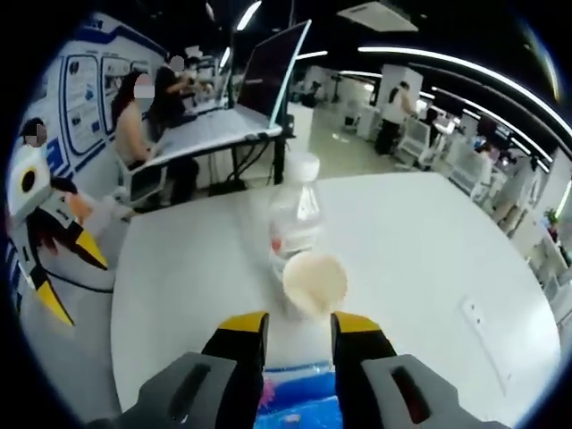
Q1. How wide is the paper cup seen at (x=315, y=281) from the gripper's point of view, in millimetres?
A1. Roughly 65 millimetres

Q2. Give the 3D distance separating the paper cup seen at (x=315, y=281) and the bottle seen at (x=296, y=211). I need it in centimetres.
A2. Roughly 7.3 centimetres

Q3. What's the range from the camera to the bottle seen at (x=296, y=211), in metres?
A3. Roughly 0.177 metres

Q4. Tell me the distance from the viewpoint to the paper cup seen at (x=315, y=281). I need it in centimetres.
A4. Roughly 18.6 centimetres

